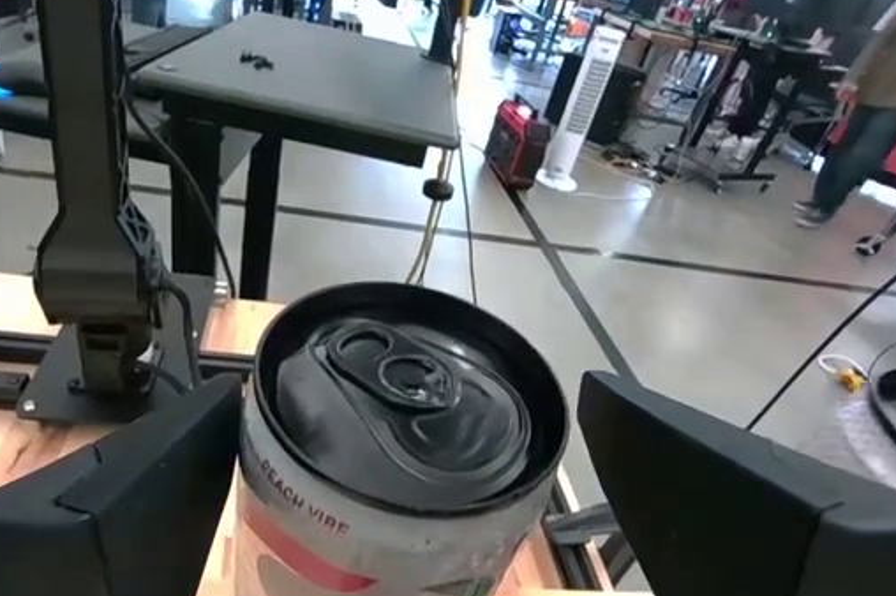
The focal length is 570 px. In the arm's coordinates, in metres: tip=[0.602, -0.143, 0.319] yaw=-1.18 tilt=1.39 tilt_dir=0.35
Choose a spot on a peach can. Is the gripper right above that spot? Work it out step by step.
Peach can: pixel (395, 450)
Spot straight below the gripper: (418, 391)
Error right in the picture: about -0.007 m
Error up in the picture: about -0.020 m
Picture right, in the arm's axes = (cos(yaw), sin(yaw)) = (cos(-1.18), sin(-1.18)) = (0.381, -0.925)
Picture up, in the arm's axes = (-sin(yaw), cos(yaw)) = (0.925, 0.381)
Move = error right * picture right + error up * picture up = -0.007 * (0.381, -0.925) + (-0.020) * (0.925, 0.381) = (-0.021, -0.001) m
Goal = tip + move = (0.602, -0.143) + (-0.021, -0.001) = (0.581, -0.144) m
Length of the move = sqrt((-0.021)^2 + (-0.001)^2) = 0.021 m
Lined up (within 0.02 m)? 0.021 >= 0.02, so no
